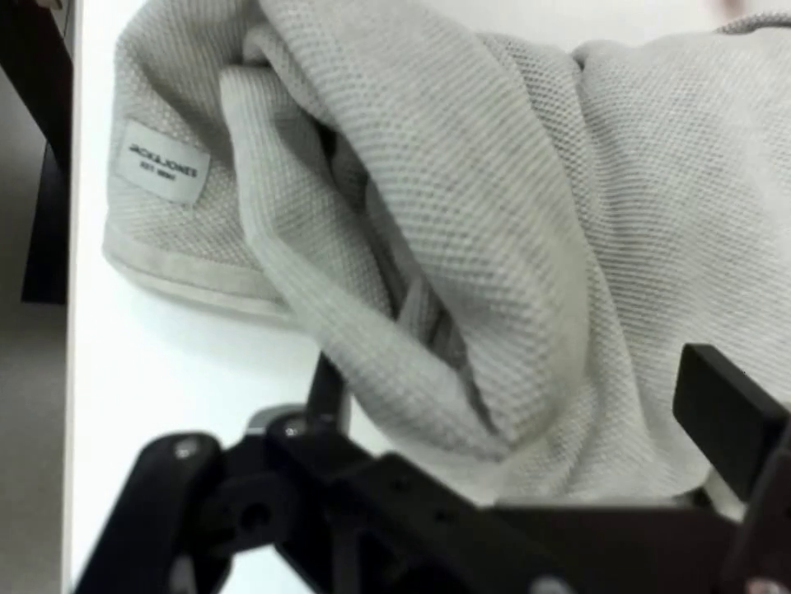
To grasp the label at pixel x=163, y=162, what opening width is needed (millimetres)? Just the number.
19
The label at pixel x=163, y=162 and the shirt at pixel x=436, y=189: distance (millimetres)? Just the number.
108
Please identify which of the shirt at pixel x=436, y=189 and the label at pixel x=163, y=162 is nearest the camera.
shirt
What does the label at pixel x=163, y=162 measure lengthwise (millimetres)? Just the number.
30
